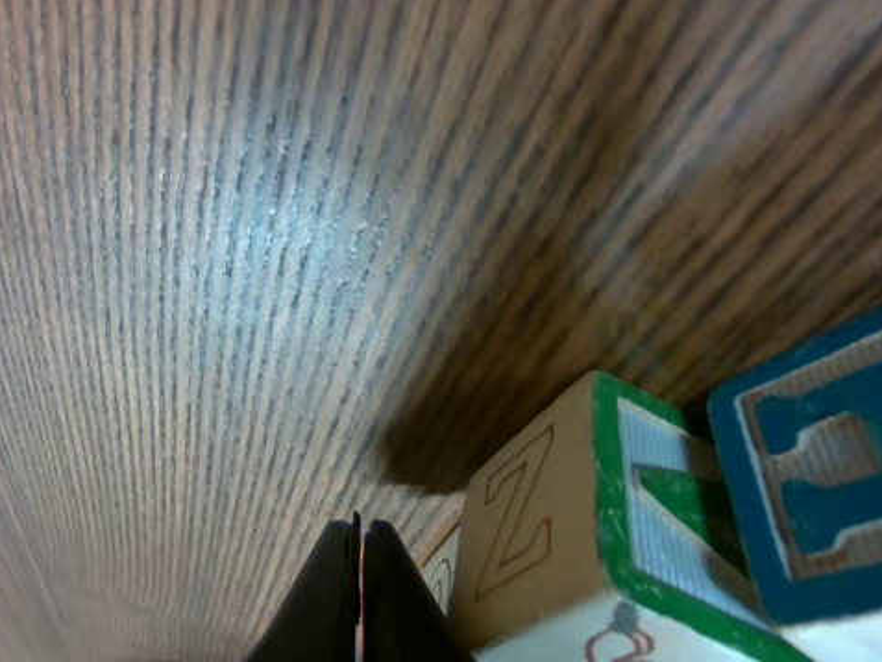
> need to line the fingers up with the cube at (836, 418), which way, left or right?
right
> Say whether I should move up or down, in my camera's view, to point at the cube at (836, 418).
up
